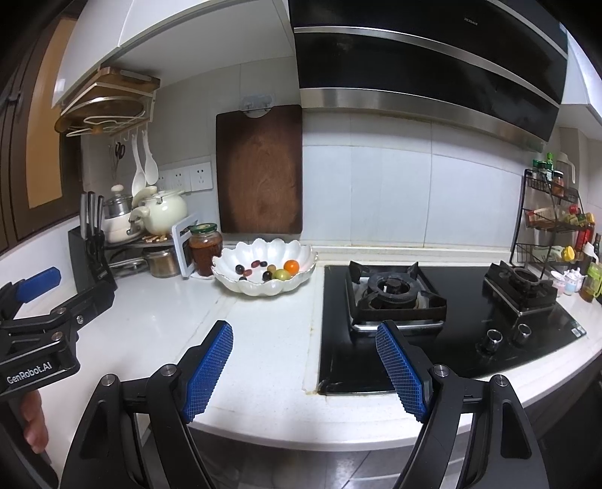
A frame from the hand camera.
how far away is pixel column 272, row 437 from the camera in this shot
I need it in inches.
9.3 in
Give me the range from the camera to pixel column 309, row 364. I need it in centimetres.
36.0 cm
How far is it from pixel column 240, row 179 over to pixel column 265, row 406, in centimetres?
60.5 cm
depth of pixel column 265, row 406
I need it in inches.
11.1 in
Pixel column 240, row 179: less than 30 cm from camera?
No
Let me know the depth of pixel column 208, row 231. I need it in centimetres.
61.6 cm
